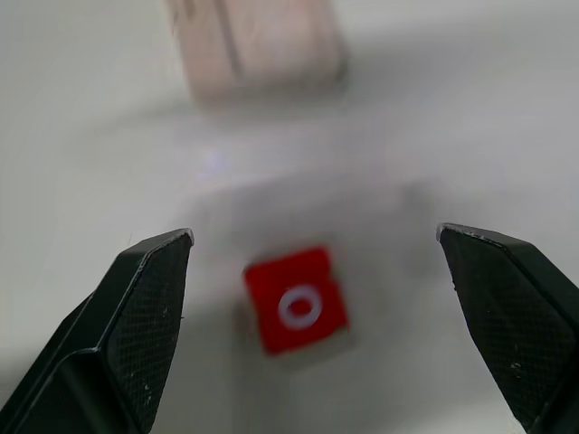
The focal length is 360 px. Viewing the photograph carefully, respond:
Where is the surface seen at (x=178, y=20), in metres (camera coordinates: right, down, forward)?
(-0.045, -0.082, 0.148)

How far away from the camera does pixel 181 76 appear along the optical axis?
0.15 meters

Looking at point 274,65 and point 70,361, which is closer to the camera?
point 70,361

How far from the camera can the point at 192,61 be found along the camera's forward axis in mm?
147

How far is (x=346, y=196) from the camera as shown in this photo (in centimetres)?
14.7

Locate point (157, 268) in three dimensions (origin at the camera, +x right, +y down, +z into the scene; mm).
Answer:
(-28, 11, 77)

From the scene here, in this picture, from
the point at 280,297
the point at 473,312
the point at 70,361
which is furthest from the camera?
the point at 280,297

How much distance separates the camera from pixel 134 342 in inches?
2.58

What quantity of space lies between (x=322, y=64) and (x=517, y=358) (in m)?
0.13

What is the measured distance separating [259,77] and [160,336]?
0.11m

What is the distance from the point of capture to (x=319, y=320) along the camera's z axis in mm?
128

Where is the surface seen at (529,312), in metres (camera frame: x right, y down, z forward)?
(0.046, 0.018, 0.066)

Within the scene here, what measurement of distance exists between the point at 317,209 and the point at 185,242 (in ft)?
0.20

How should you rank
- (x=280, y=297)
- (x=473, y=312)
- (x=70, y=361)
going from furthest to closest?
(x=280, y=297) → (x=473, y=312) → (x=70, y=361)

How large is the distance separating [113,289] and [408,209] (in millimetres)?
117

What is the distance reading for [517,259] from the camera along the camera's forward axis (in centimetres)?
7.1

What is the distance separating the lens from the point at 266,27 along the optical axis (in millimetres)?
149

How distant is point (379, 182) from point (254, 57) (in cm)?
7.4

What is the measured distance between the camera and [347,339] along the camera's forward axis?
0.424ft

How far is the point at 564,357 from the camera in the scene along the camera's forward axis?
6.1 centimetres

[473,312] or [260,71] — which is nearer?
[473,312]

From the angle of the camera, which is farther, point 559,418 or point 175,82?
point 175,82
